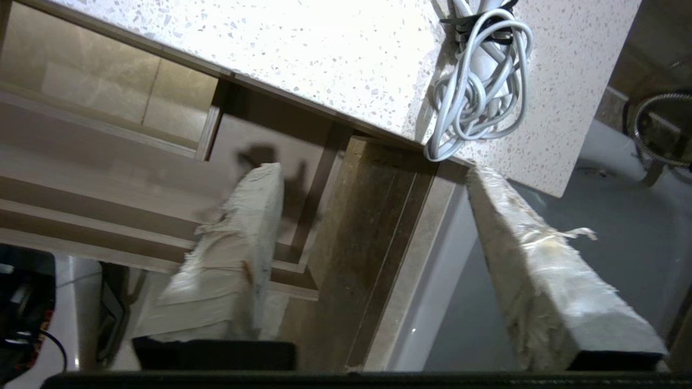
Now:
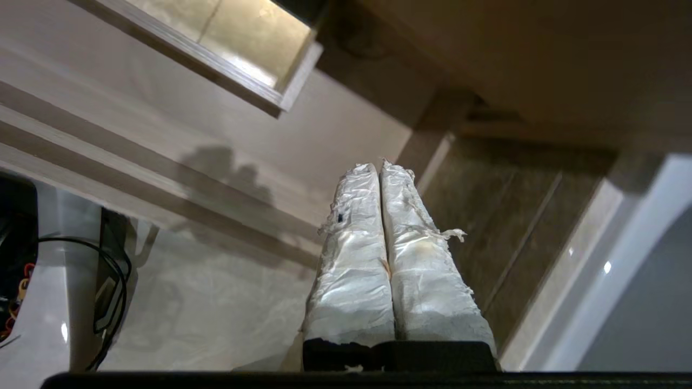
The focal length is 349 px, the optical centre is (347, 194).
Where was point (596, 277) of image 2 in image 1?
[441, 251]
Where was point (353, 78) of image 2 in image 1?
[262, 118]
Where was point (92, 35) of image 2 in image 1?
[54, 126]
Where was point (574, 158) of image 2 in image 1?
[421, 161]
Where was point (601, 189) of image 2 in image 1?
[433, 184]
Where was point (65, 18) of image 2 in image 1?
[33, 118]
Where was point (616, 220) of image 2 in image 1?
[450, 206]
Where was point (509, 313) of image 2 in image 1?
[388, 285]
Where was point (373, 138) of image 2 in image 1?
[289, 161]
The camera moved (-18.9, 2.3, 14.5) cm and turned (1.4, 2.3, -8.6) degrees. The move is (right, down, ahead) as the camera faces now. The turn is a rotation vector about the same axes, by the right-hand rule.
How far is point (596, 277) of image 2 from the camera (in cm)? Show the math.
Same point in image 1: (441, 251)
Lens distortion: small
Corrected for the turn = (441, 251) rotated by (-1.4, -2.3, 8.6) degrees = (416, 272)
Shift in x = 416 − 596 = -180 px
Pixels from centre = 416 − 347 = 69 px
Depth = (focal length × move right − pixels from centre × move ahead) / shift = (349 × (-18.9) − 69 × 14.5) / (-180) = (-6596.1 − 1000.5) / (-180) = -7596.6 / (-180) = 42.2 cm
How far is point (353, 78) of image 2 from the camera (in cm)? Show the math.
Same point in image 1: (262, 118)
Lens distortion: small
Corrected for the turn = (262, 118) rotated by (-1.4, -2.3, 8.6) degrees = (259, 113)
Shift in x = 259 − 353 = -94 px
Pixels from centre = 259 − 347 = -88 px
Depth = (focal length × move right − pixels from centre × move ahead) / shift = (349 × (-18.9) − (-88) × 14.5) / (-94) = (-6596.1 − (-1276)) / (-94) = -5320.1 / (-94) = 56.6 cm
